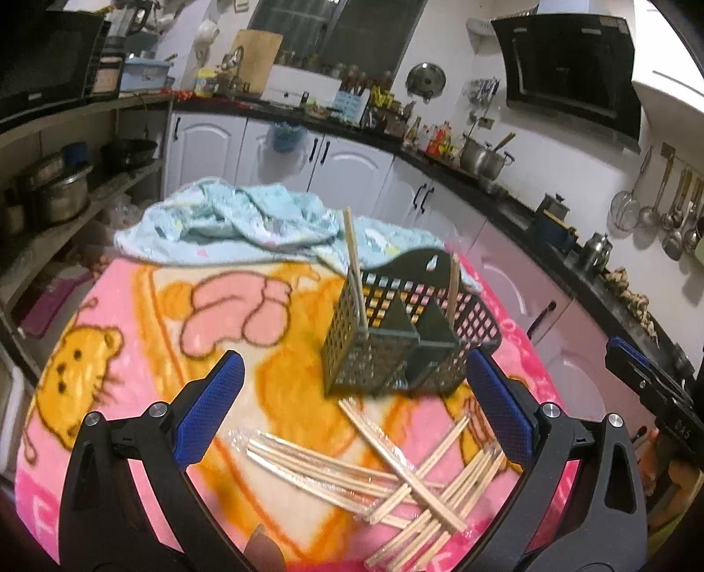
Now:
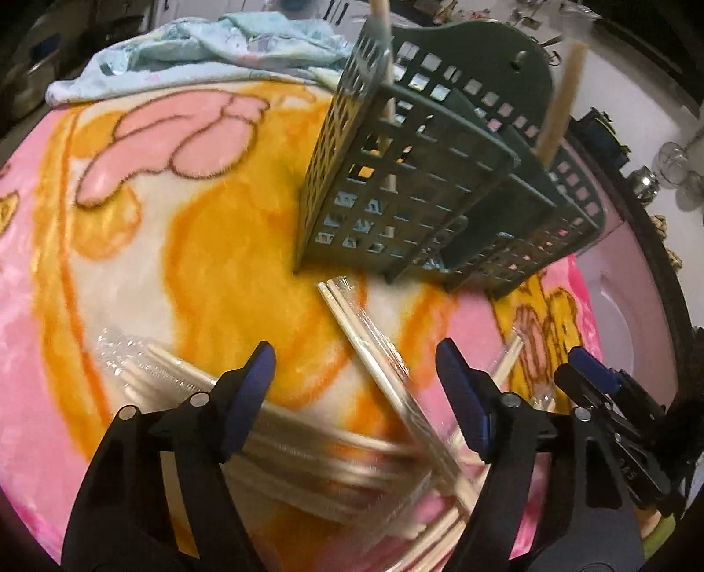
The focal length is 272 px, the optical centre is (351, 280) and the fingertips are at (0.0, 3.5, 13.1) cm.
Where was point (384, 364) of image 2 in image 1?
[376, 438]
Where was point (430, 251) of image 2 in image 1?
[393, 379]
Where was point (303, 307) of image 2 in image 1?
[331, 412]
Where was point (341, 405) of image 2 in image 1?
[355, 456]
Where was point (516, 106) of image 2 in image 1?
[436, 285]
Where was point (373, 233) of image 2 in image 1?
[363, 376]
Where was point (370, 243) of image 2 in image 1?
[362, 380]
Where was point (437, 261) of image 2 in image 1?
[403, 381]
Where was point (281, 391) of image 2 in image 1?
[325, 450]
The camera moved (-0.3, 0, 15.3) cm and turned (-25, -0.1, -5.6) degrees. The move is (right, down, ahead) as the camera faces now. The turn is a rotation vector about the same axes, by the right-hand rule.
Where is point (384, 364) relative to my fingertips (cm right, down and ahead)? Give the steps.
Same point in image 1: (376, 438)
Lens distortion: too large to triangulate
Depth ≈ 12.6 cm
Right of the camera ≈ 1.6 cm
Down from the camera ≈ 4.1 cm
From the fingertips = (right, down, depth) − fingertips = (1.6, 4.1, 12.6) − (0.0, 3.5, 13.1) = (1.6, 0.6, -0.5) cm
Is that point where the fingertips would close? yes
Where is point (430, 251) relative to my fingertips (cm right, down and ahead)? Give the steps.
Same point in image 1: (393, 379)
Lens distortion: small
Corrected for the turn = (393, 379) rotated by (25, 0.1, 5.6) degrees = (387, 260)
Disparity in x = 387 − 430 = -43 px
Pixels from centre = 387 − 351 = 36 px
Depth = (focal length × move right − pixels from centre × move ahead) ÷ disparity = (272 × (-0.3) − 36 × 15.3) ÷ (-43) = (-81.6 − 550.8) ÷ (-43) = -632.4 ÷ (-43) = 14.7 cm
Right of the camera = (x − centre x) × depth ÷ focal length = (430 − 351) × 14.7 ÷ 272 = 4.3 cm
Down from the camera = (y − centre y) × depth ÷ focal length = (251 − 280) × 14.7 ÷ 272 = -1.6 cm
From the fingertips = (right, down, depth) − fingertips = (4.3, -1.6, 14.7) − (0.0, 3.5, 13.1) = (4.3, -5.1, 1.6) cm
Is that point where the fingertips would close? no
